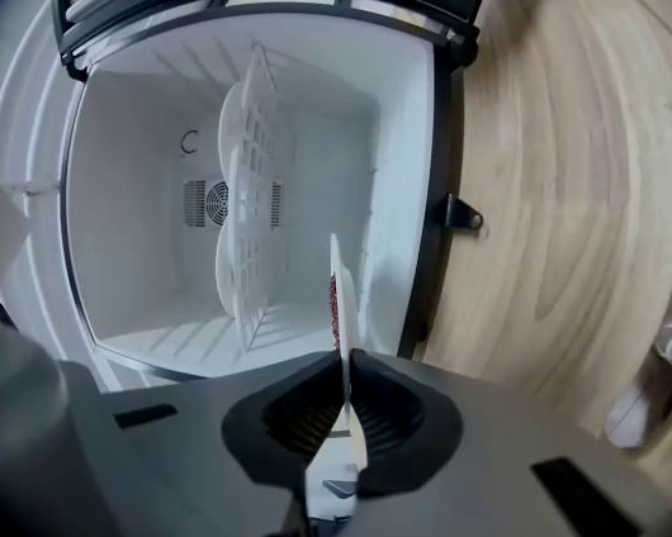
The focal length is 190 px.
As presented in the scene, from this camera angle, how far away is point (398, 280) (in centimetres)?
18.6

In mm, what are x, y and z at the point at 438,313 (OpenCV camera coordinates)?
(112, 51, 193)

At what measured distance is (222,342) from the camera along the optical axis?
237mm

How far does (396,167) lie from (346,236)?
7.13 inches

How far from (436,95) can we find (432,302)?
22.0cm

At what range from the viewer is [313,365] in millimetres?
87

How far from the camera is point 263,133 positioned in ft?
0.74

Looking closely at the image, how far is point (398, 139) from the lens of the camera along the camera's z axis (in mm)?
187

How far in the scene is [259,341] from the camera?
9.96 inches

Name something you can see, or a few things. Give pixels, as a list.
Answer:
- plate (344, 309)
- fridge (135, 245)
- wire shelf (251, 183)
- wooden table (567, 183)

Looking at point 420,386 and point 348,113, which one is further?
point 348,113

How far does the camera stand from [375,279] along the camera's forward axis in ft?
0.82

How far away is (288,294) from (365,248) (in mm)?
183

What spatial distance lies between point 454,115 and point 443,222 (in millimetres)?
121

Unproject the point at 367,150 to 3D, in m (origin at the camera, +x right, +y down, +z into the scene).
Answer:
(0.054, -0.213, 0.303)

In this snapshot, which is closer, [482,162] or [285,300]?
[482,162]

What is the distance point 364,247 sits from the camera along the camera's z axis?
0.31 meters

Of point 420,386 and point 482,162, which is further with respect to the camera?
point 482,162
